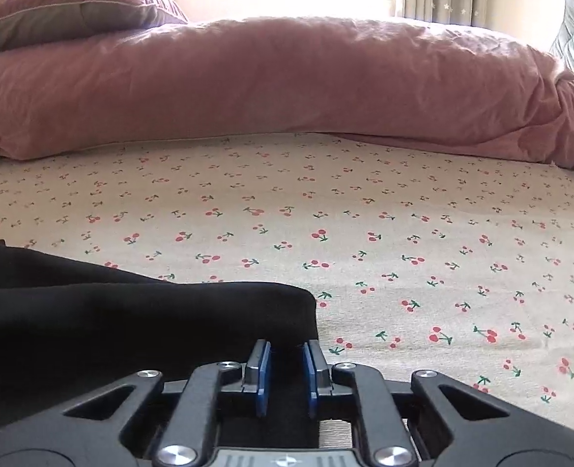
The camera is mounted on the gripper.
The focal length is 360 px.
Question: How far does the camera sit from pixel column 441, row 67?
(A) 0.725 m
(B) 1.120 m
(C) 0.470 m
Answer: C

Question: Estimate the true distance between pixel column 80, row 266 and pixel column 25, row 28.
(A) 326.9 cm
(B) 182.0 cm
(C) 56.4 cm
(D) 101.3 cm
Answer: C

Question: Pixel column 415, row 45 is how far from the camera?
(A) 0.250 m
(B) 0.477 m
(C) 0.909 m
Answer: B

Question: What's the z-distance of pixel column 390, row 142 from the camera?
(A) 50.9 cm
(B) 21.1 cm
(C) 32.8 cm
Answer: A

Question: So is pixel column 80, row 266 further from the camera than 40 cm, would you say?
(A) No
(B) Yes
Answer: A

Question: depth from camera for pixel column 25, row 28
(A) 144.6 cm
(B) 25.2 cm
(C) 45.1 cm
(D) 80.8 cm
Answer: C

